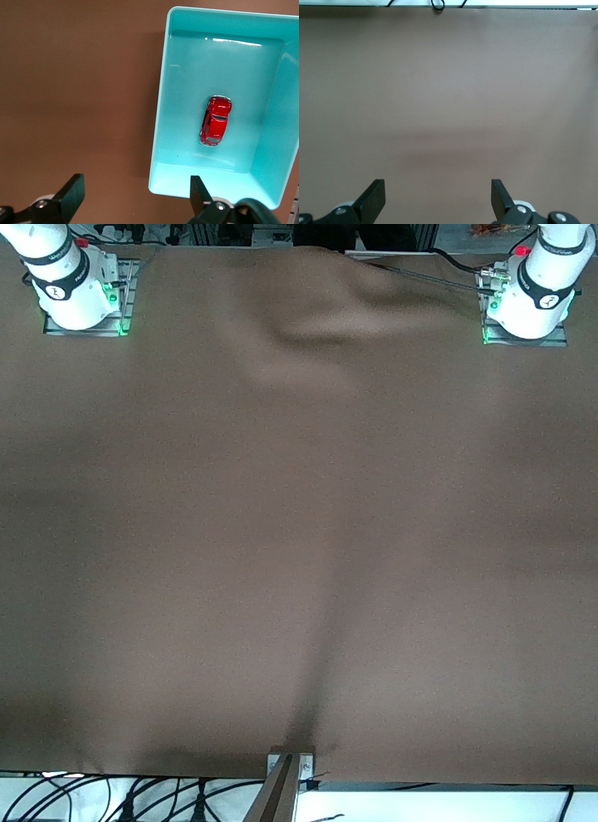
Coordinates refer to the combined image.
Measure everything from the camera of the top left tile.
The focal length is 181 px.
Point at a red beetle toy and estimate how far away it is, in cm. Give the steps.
Position in the image: (215, 120)
Endpoints: (209, 145), (222, 96)
Size in the image = √((222 - 209)² + (145 - 96)²) = 51 px
True size ≈ 10.8 cm
Distance = focal length × true size / size in the image = 181 × 10.8 / 51 = 38.3 cm
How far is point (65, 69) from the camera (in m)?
0.40
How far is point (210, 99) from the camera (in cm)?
37.7
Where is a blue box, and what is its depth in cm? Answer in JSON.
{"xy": [159, 116], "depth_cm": 31.8}
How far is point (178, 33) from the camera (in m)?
0.36
